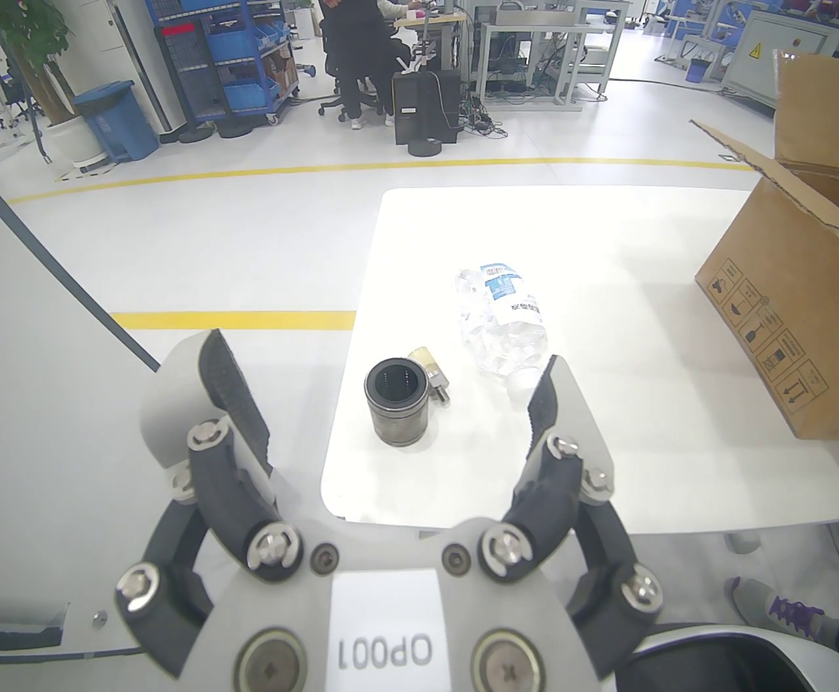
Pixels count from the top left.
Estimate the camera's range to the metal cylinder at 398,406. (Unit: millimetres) 236 mm from the camera.
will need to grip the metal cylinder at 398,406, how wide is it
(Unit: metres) Looks like 0.047 m.
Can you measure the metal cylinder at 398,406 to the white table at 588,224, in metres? Close to 0.480 m.
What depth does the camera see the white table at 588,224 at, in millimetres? The camera is 507 mm from the white table at 588,224.
